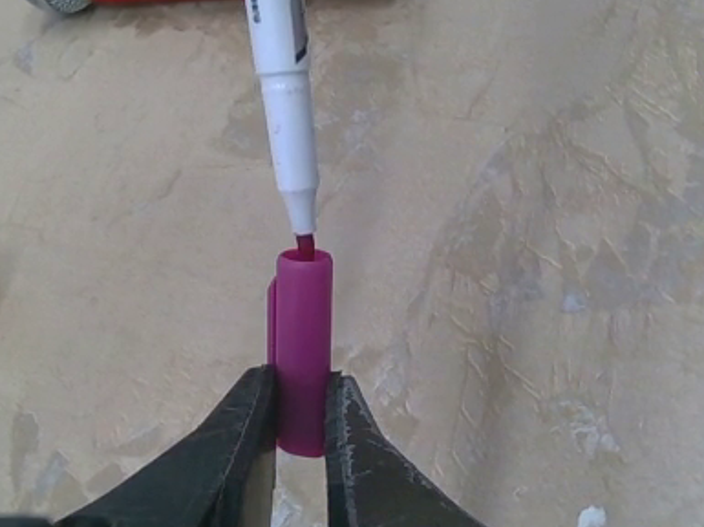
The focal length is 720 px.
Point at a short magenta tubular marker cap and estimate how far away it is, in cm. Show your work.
Position in the image: (302, 286)
Endpoints: (295, 454), (301, 260)
Size in pixels = sqrt((301 - 295)**2 + (454 - 260)**2) = 194 px
Physical size ~ 4.0 cm
Distance from the camera = focal length * physical size / size in pixels = 720 * 4.0 / 194 = 14.8 cm
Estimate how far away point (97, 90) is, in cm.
39.0
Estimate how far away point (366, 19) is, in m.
0.36
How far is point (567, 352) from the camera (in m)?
0.25
